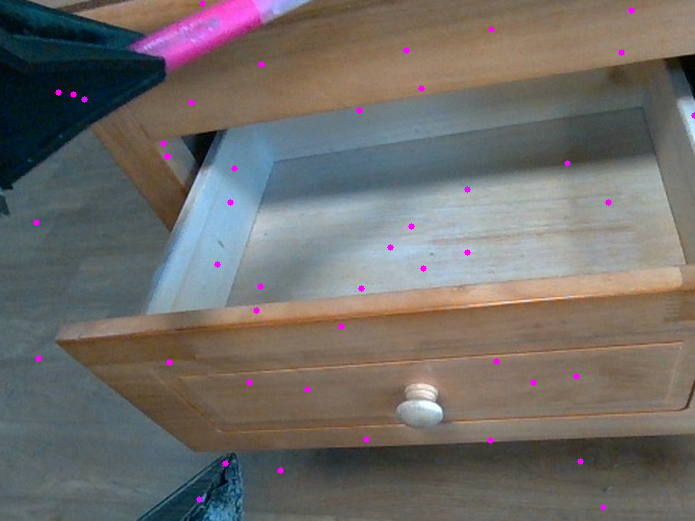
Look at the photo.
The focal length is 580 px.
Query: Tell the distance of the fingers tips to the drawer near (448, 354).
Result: 7.3 inches
